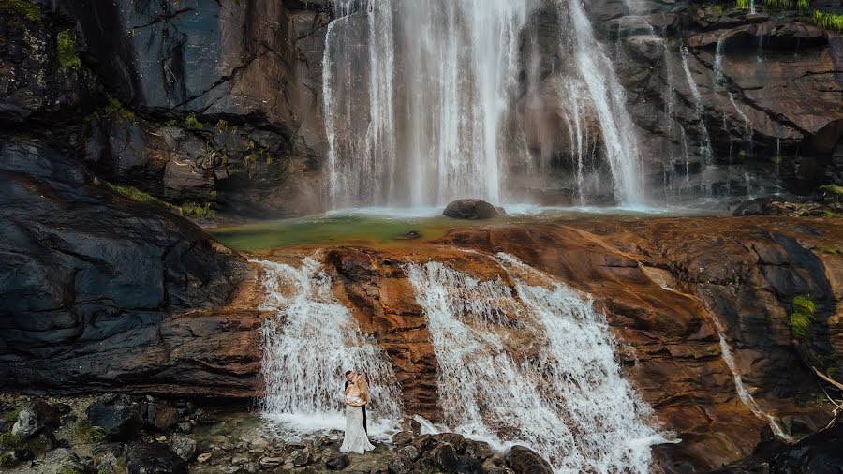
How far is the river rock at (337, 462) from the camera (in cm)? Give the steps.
Opposite edges: (325, 462), (350, 462)
True span ≈ 33.8 cm
Span in the image = 350 - 325 = 25 px
Focal length ≈ 520 px
Distance = focal length · true span / span in the image = 520 · 33.8 / 25 = 703.0 cm
